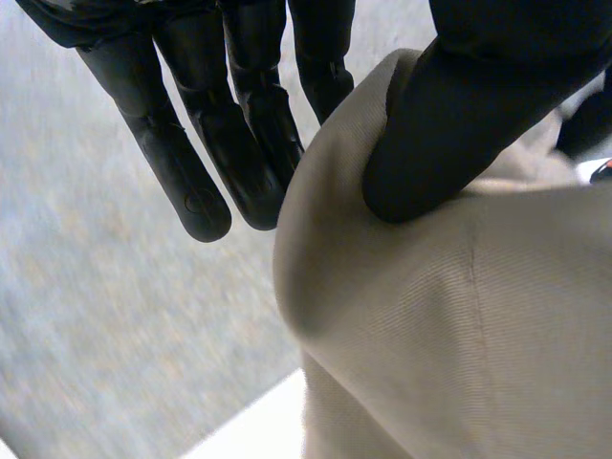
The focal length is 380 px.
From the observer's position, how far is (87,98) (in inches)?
24.23

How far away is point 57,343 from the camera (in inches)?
24.03

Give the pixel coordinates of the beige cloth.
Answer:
[458,324]

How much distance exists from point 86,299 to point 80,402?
172mm

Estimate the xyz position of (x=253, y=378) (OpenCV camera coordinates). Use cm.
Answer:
(-9.8, 27.1, 69.6)

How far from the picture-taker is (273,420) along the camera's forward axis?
613mm

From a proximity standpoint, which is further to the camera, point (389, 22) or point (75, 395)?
point (389, 22)

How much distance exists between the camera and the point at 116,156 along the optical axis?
62.9 centimetres

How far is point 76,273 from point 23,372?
0.176 metres

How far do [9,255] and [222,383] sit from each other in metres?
0.409

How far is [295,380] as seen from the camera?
690mm

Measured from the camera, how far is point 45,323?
0.605 m

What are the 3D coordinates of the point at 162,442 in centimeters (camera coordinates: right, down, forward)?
(-25.5, 36.9, 65.5)

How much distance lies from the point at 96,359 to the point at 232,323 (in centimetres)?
23.2

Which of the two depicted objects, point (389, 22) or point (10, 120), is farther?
point (389, 22)

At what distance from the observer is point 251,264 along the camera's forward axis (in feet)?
2.272

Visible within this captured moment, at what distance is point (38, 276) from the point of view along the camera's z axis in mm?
602
